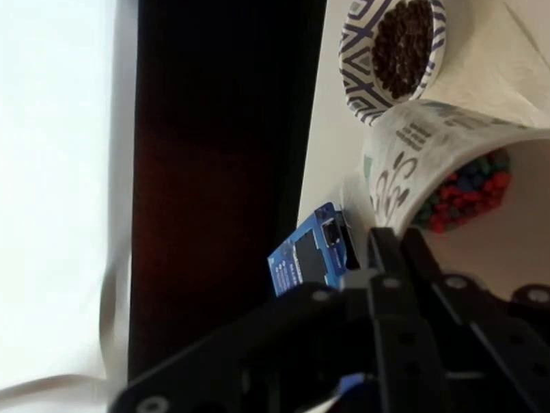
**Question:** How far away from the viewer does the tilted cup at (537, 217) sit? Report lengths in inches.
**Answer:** Depth: 8.6 inches.

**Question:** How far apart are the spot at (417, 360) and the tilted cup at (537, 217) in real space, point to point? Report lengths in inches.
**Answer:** Roughly 6.2 inches.

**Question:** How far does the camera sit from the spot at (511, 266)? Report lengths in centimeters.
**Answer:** Roughly 21.8 centimeters from the viewpoint.

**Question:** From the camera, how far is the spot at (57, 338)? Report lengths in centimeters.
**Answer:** Estimated at 139.6 centimeters.

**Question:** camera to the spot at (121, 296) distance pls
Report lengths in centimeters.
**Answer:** 141.5 centimeters or so.

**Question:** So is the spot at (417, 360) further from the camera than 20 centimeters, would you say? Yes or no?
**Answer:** no

